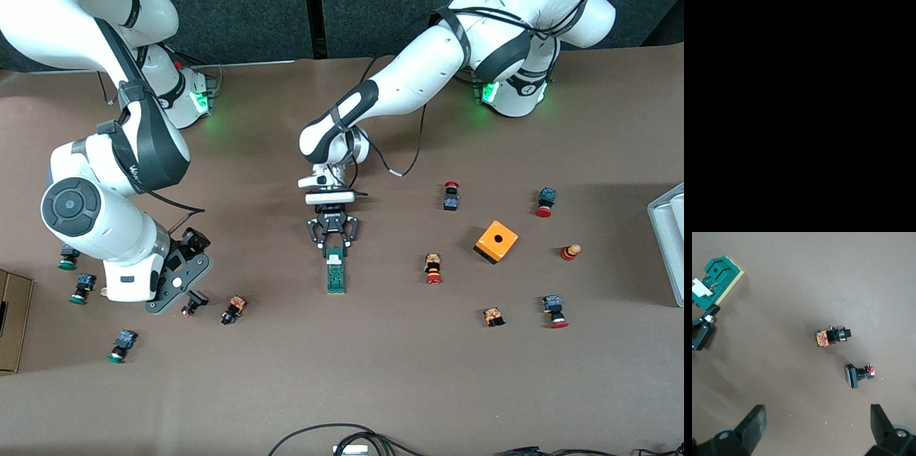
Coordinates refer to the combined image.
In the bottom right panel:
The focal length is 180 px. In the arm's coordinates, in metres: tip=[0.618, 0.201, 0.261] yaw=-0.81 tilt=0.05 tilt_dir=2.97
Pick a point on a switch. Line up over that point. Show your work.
Switch: pixel (719, 279)
Spot straight below the gripper: (828, 352)
Gap right in the picture ~ -0.221 m
Gap up in the picture ~ 0.166 m
Picture right, in the arm's axes = (cos(yaw), sin(yaw)) = (cos(-0.81), sin(-0.81)) = (0.689, -0.724)
Picture up, in the arm's axes = (-sin(yaw), cos(yaw)) = (0.724, 0.689)
Move = gap right * picture right + gap up * picture up = -0.221 * (0.689, -0.724) + 0.166 * (0.724, 0.689) = (-0.032, 0.274) m
Goal = tip + move = (0.618, 0.201) + (-0.032, 0.274) = (0.586, 0.475) m
Distance to move = sqrt((-0.032)**2 + 0.274**2) = 0.276 m
Lined up to begin with (within 0.02 m)? 0.276 >= 0.02, so no
